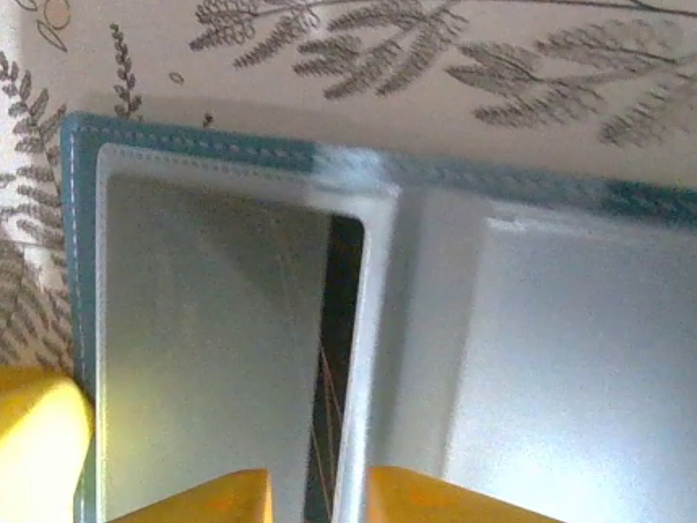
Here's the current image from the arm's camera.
> Under 0.06 metres from the camera, the spot at <291, 489>? Return a boolean.
False
> From where this photo was taken, how far away is the spot at <392, 439>?
0.110 metres.
> Going by depth from the camera, is the spot at <540, 242> the nearer one relative to the spot at <104, 431>? Return a boolean.
True
> Give the depth of the spot at <541, 470> relative to the camera.
0.102 metres.
